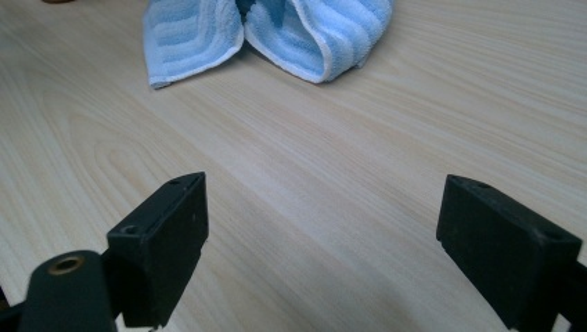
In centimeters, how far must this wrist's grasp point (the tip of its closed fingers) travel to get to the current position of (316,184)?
4.4

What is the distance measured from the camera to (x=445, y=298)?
0.120 metres

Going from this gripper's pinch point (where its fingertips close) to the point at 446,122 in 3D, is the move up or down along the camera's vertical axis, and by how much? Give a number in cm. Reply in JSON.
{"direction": "up", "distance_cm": 3.4}

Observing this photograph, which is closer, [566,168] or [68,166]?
[566,168]

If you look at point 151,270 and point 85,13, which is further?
point 85,13

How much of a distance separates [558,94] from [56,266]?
25.3 cm

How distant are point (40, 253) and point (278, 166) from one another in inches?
4.82

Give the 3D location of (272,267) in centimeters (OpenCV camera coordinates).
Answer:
(-0.9, 4.4, 13.2)

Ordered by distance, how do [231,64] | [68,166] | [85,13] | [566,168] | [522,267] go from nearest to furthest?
[522,267] → [566,168] → [68,166] → [231,64] → [85,13]

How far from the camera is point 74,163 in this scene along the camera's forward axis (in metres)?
0.175

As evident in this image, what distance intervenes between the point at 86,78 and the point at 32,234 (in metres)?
0.128

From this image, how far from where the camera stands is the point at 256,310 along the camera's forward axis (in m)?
0.122

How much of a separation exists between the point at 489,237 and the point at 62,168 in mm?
208

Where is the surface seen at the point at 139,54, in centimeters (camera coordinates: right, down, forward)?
(-12.3, -9.0, 23.9)

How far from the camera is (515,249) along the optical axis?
0.218ft

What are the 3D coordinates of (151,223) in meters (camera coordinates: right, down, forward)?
(-0.032, 0.013, 0.069)

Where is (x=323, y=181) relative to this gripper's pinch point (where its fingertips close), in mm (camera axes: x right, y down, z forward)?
(7, 0, 44)

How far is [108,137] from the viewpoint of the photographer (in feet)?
0.608

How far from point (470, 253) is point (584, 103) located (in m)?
0.170

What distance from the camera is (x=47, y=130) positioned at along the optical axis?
0.632ft

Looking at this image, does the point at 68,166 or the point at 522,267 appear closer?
the point at 522,267

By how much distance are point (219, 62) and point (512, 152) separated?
0.633 ft

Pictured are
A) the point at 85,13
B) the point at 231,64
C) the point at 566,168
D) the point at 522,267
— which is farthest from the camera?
the point at 85,13

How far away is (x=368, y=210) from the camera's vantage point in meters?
0.145

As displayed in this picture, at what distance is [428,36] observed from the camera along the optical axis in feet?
0.751

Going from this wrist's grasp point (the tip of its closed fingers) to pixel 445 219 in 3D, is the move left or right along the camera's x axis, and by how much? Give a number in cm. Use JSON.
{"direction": "right", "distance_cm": 3.8}

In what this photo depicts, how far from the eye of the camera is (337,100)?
0.193 m
